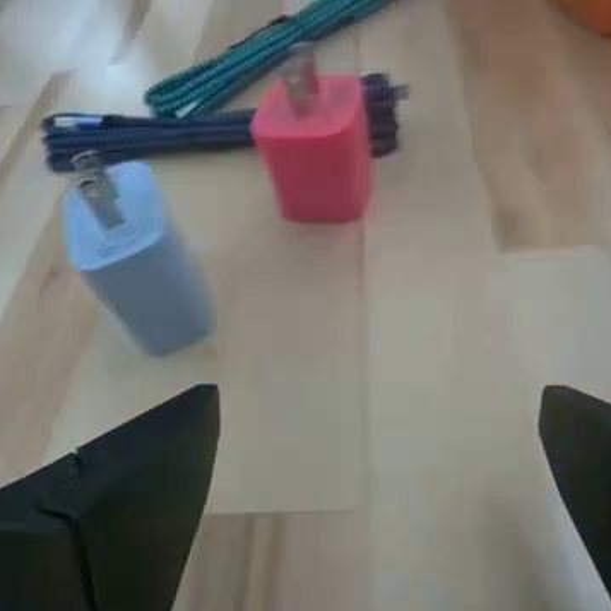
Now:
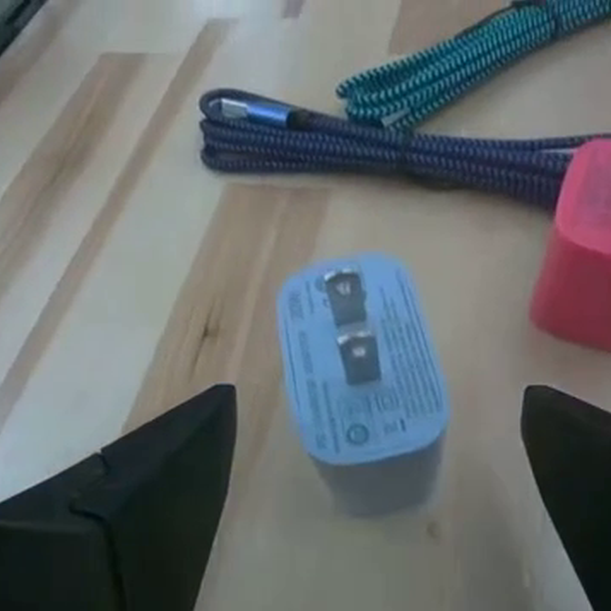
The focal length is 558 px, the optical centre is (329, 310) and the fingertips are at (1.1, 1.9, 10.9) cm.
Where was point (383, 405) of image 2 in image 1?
[125, 234]
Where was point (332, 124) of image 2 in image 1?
[139, 118]
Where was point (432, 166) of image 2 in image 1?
[213, 134]
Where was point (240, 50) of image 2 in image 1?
[78, 92]
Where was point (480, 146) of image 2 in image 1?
[245, 112]
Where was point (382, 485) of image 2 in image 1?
[146, 300]
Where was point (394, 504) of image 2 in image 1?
[178, 336]
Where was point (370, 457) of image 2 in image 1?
[115, 259]
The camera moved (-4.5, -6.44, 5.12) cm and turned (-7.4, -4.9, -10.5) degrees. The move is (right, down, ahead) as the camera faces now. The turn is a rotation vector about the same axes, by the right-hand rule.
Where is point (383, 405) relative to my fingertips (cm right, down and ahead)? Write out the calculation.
In image 1: (125, 234)
Lens distortion: small
Corrected for the turn = (125, 234) rotated by (7.4, 4.9, 10.5) degrees = (196, 130)
Shift in y = 130 - 405 = -275 px
Pixels from centre = 130 - 310 = -180 px
Depth = (focal length * move down - pixels from centre * move ahead) / shift = (558 * (-6.44) - (-180) * 5.12) / (-275) = (-3593.52 - (-921.6)) / (-275) = -2671.92 / (-275) = 9.7 cm
Right of the camera = (x - centre x) * depth / focal length = (383 - 329) * 9.7 / 558 = 0.9 cm
Down from the camera = (y - centre y) * depth / focal length = (405 - 310) * 9.7 / 558 = 1.7 cm
Offset = (right, down, depth) - fingertips = (0.9, 1.7, 9.7) - (1.1, 1.9, 10.9) = (-0.2, -0.2, -1.2) cm
Between the fingers? yes
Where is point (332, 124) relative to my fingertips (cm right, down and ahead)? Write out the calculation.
In image 1: (139, 118)
Lens distortion: small
Corrected for the turn = (139, 118) rotated by (7.4, 4.9, 10.5) degrees = (227, 10)
Shift in y = 10 - 124 = -114 px
Pixels from centre = 10 - 310 = -300 px
Depth = (focal length * move down - pixels from centre * move ahead) / shift = (558 * (-6.44) - (-300) * 5.12) / (-114) = (-3593.52 - (-1536)) / (-114) = -2057.52 / (-114) = 18.0 cm
Right of the camera = (x - centre x) * depth / focal length = (332 - 329) * 18.0 / 558 = 0.1 cm
Down from the camera = (y - centre y) * depth / focal length = (124 - 310) * 18.0 / 558 = -6.0 cm
Offset = (right, down, depth) - fingertips = (0.1, -6.0, 18.0) - (1.1, 1.9, 10.9) = (-1.0, -7.9, 7.1) cm
Between the fingers? no
